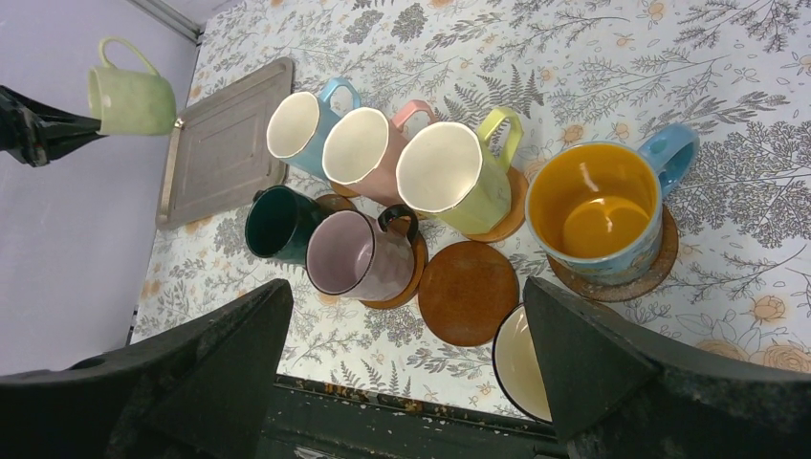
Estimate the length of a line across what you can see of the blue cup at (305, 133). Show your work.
Actual size ~ 10.6 cm
Endpoints: (291, 165), (329, 81)
Size in the image = sqrt((329 - 291)**2 + (165 - 81)**2) = 92 px
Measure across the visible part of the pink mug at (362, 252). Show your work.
Actual size ~ 11.2 cm
Endpoints: (307, 252), (412, 252)
Size in the image = 412 - 307 = 105 px
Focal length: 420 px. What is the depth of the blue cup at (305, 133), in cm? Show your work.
Distance from the camera = focal length * actual size / size in the image = 420 * 10.6 / 92 = 48.4 cm
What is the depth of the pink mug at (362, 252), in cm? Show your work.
Distance from the camera = focal length * actual size / size in the image = 420 * 11.2 / 105 = 44.8 cm
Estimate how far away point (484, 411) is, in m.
0.40
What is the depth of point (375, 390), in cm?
46.7
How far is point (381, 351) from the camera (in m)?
0.47
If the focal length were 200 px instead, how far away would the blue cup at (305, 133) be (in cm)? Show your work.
Distance from the camera = focal length * actual size / size in the image = 200 * 10.6 / 92 = 23.0 cm
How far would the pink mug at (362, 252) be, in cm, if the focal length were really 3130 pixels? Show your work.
Distance from the camera = focal length * actual size / size in the image = 3130 * 11.2 / 105 = 333.9 cm
